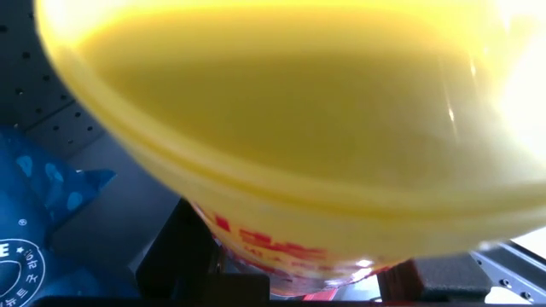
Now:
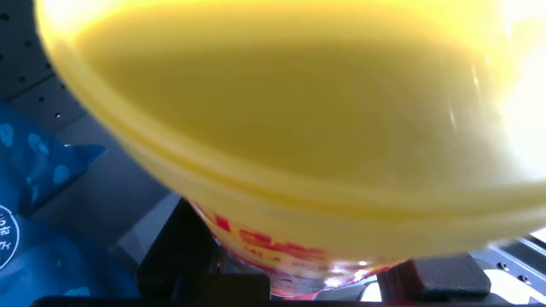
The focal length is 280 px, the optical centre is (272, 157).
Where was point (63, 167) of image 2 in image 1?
[76, 193]
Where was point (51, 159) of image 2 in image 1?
[65, 187]
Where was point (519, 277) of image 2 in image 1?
[522, 294]
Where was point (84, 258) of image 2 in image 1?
[101, 287]
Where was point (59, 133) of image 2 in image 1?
[71, 159]
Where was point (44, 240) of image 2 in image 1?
[66, 272]
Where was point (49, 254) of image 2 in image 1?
[70, 285]
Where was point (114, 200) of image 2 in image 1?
[125, 225]
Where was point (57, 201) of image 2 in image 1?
[70, 227]
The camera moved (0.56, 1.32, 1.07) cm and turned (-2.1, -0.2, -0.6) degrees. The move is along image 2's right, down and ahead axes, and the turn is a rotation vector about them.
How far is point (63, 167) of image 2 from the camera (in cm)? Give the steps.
Match in image 1: (76, 193)
Lens distortion: small
With the camera's turn undone = (76, 193) rotated by (2.1, 0.2, 0.6) degrees = (78, 181)
Shift in x = 78 - 63 = 15 px
Pixels from centre = 78 - 272 = -194 px
Depth = (focal length * move right - pixels from centre * move ahead) / shift = (280 * 0.56 - (-194) * 1.07) / 15 = (156.8 - (-207.58)) / 15 = 364.38 / 15 = 24.3 cm
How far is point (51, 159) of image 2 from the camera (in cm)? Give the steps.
Match in image 1: (65, 187)
Lens distortion: small
With the camera's turn undone = (65, 187) rotated by (2.1, 0.2, 0.6) degrees = (67, 174)
Shift in x = 67 - 51 = 16 px
Pixels from centre = 67 - 272 = -205 px
Depth = (focal length * move right - pixels from centre * move ahead) / shift = (280 * 0.56 - (-205) * 1.07) / 16 = (156.8 - (-219.35)) / 16 = 376.15 / 16 = 23.5 cm
